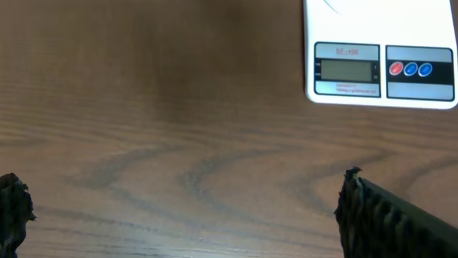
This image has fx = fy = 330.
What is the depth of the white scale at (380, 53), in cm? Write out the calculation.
Actual size ≈ 15.3 cm
Edge pixels: (304, 12), (450, 9)
Size in the image = √((450 - 304)² + (12 - 9)²) = 146 px
Distance = focal length × actual size / size in the image = 330 × 15.3 / 146 = 34.6 cm
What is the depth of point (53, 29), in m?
0.373
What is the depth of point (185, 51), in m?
0.361
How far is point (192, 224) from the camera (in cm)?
31.6
